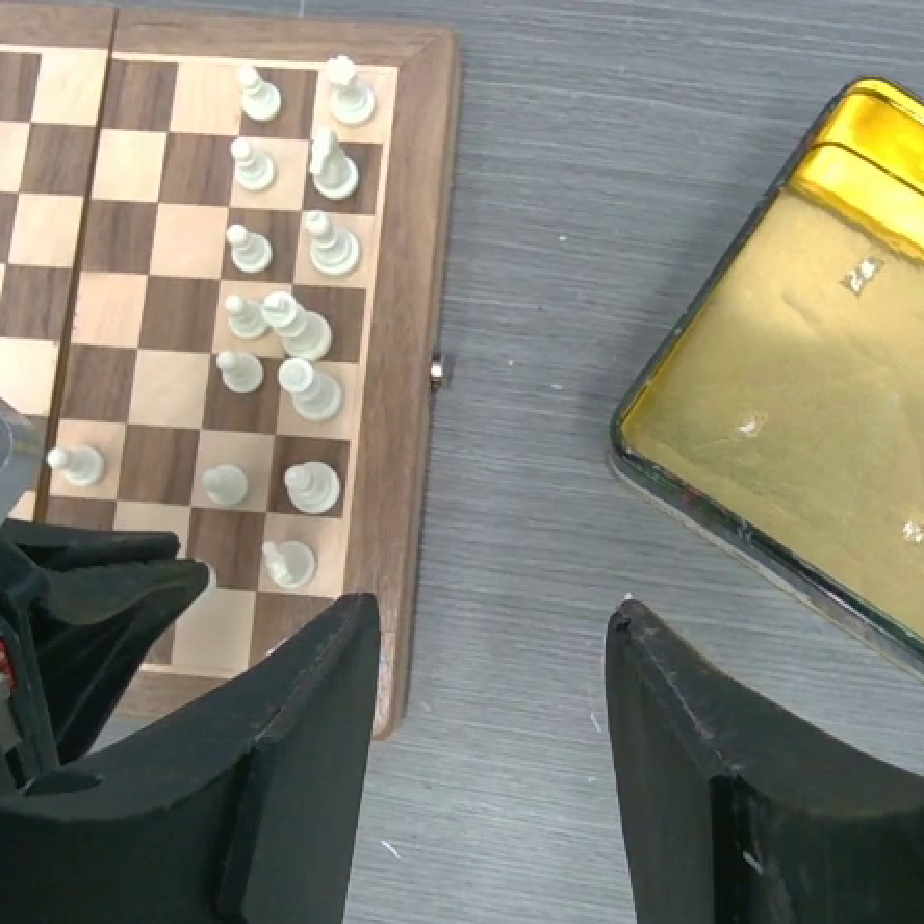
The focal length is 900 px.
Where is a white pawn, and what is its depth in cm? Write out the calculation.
Pixel: (315, 390)
Edges: (295, 359), (329, 418)
Size in the image = √((329 − 295)² + (418 − 359)²) = 68 px
Real size ≈ 2.6 cm
Distance from the camera = focal length × real size / size in the image = 900 × 2.6 / 68 = 34.4 cm
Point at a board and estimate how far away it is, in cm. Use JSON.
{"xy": [63, 248], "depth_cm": 36.3}
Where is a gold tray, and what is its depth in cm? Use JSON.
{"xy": [914, 411], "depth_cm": 36.1}
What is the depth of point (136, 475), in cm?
35.1
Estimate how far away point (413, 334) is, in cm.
35.3
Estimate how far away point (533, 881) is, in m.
0.351
